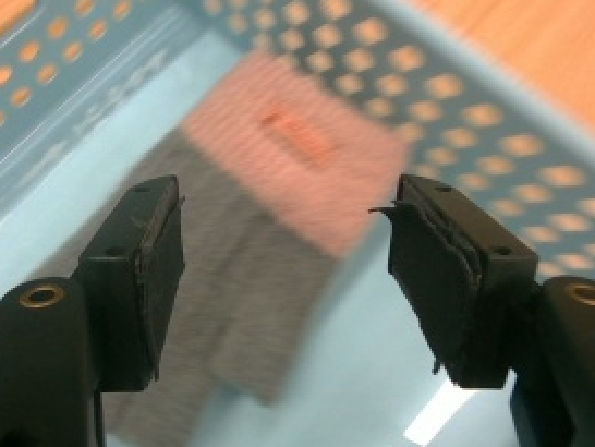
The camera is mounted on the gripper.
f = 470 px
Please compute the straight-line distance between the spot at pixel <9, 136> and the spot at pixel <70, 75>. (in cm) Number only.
3.9
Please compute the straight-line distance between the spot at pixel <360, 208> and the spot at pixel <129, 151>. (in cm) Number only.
11.2
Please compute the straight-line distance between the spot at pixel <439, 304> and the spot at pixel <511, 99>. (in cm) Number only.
8.1
